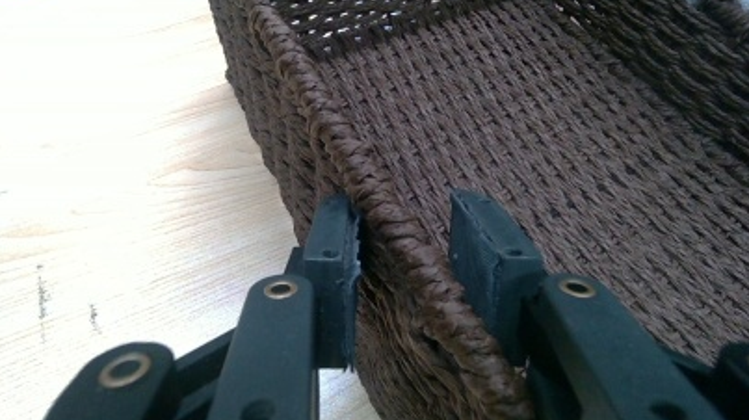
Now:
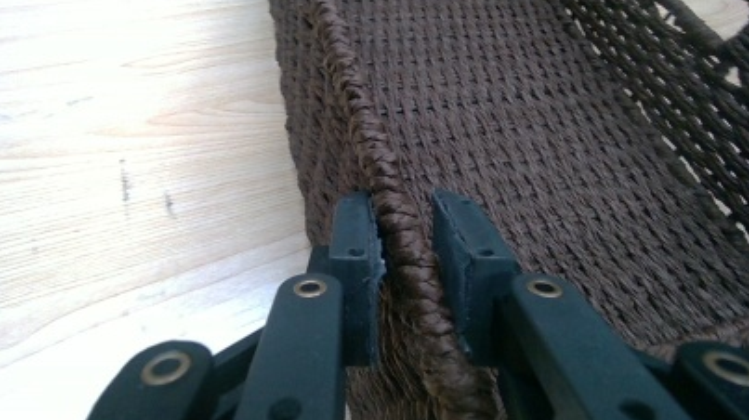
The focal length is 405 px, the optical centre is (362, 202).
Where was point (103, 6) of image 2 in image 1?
[23, 78]
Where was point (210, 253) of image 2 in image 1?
hidden
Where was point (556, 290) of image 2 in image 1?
on the gripper
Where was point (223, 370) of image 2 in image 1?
on the gripper
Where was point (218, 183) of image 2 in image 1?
[151, 279]
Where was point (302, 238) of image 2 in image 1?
hidden
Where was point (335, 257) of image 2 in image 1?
on the gripper
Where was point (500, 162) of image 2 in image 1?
hidden
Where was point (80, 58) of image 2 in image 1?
out of view
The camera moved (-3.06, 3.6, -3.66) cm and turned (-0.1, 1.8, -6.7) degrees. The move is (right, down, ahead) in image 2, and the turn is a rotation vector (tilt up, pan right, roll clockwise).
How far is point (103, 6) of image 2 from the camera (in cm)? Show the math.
In image 1: (23, 78)
Lens distortion: small
Without the rotation = (23, 78) rotated by (0.1, -1.8, 6.7) degrees = (18, 33)
Disparity in x = 18 − 103 = -85 px
Pixels from centre = 18 − 362 = -344 px
Depth = (focal length × move right − pixels from centre × move ahead) ÷ disparity = (405 × (-3.06) − (-344) × (-3.66)) ÷ (-85) = (-1239.3 − 1259.04) ÷ (-85) = -2498.34 ÷ (-85) = 29.4 cm
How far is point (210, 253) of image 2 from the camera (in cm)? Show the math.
In image 1: hidden, so can't triangulate
Depth ≈ 20.7 cm
